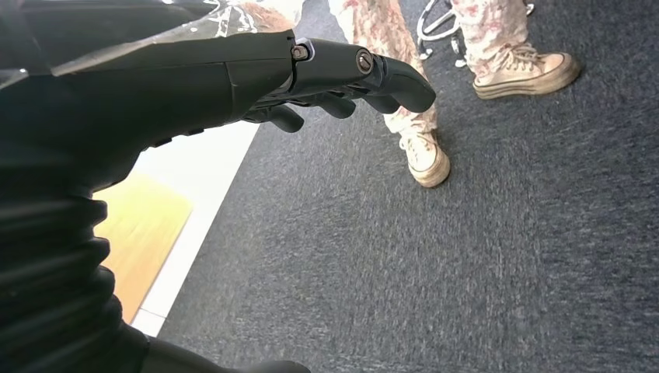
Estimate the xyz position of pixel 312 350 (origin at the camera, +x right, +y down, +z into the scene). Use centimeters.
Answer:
(-4.6, 41.5, 86.1)

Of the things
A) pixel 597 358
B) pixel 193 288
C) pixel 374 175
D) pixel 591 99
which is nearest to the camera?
pixel 597 358

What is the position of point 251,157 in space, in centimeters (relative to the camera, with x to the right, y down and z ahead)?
(-45.7, -18.6, 196.5)

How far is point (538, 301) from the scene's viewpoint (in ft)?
1.844

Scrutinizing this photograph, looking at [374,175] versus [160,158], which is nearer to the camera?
[374,175]

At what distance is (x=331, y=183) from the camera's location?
1230mm

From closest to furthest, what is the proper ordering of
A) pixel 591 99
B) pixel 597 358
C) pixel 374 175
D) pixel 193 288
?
pixel 597 358 < pixel 591 99 < pixel 374 175 < pixel 193 288

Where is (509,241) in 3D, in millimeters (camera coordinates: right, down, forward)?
(351, 102, 654)

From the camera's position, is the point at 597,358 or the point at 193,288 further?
the point at 193,288

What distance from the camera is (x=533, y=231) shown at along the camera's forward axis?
0.632m

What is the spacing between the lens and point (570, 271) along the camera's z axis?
55.4cm

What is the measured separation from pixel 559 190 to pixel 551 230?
0.087 meters

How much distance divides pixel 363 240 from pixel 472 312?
1.224 feet

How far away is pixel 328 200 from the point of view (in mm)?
1183

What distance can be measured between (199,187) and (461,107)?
4.708 feet

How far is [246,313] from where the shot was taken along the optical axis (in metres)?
1.153

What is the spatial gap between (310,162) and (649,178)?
1.077 metres

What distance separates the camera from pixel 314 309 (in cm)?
93.7

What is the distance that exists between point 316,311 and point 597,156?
73.6cm

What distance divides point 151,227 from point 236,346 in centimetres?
88.1

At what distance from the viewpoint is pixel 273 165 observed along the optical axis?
5.533 feet

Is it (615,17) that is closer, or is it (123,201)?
(615,17)

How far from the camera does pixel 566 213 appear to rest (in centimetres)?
61.1
